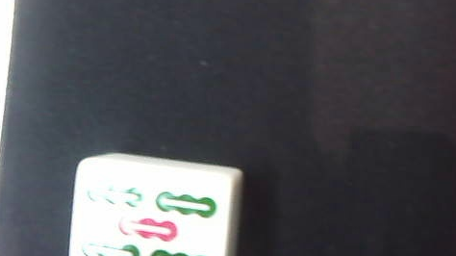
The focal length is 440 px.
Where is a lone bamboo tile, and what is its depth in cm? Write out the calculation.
Location: (158, 225)
Edge pixels: (71, 213), (236, 235)
Span in the image = √((236 − 71)² + (235 − 213)²) = 166 px
Real span ≈ 4.9 cm
Distance = focal length × real span ÷ span in the image = 440 × 4.9 ÷ 166 = 13.0 cm
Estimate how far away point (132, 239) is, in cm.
12.4
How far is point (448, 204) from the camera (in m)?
0.130
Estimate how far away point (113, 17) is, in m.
0.150
